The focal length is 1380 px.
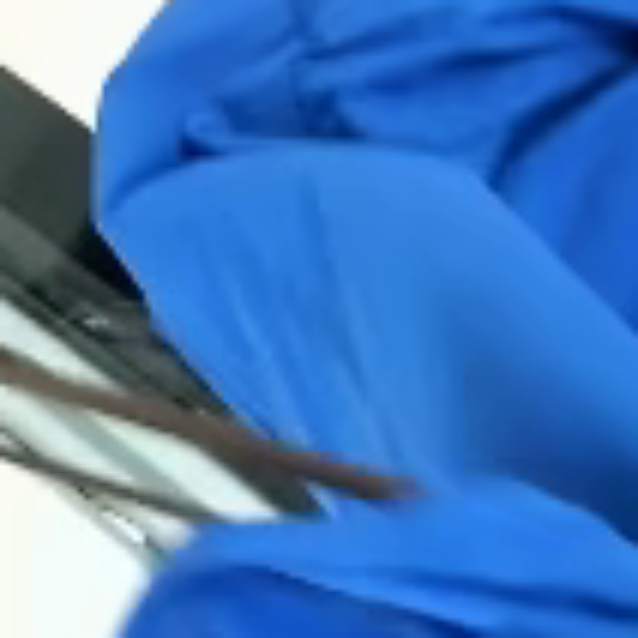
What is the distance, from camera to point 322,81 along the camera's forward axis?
0.411 m

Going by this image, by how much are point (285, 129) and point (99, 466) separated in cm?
13.5

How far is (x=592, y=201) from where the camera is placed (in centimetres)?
41.1

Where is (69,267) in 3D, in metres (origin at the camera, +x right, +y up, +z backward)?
(-0.087, 0.018, -0.485)

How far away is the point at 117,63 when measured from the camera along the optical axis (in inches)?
18.91

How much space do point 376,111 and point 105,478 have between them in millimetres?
158

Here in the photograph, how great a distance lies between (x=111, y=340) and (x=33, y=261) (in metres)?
0.042

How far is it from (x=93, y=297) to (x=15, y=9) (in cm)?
10.4

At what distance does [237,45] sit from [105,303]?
0.101m

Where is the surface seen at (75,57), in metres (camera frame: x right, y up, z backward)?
(-0.084, 0.089, -0.485)

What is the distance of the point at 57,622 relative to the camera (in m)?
0.477

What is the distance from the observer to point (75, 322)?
19.05 inches

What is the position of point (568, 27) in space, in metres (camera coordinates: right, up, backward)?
(0.067, 0.078, -0.399)

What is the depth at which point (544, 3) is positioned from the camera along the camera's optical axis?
1.293 feet

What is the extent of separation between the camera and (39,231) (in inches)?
19.25

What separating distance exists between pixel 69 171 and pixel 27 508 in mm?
119

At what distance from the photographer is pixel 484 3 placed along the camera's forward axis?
39.4 cm

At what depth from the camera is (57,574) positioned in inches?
18.81
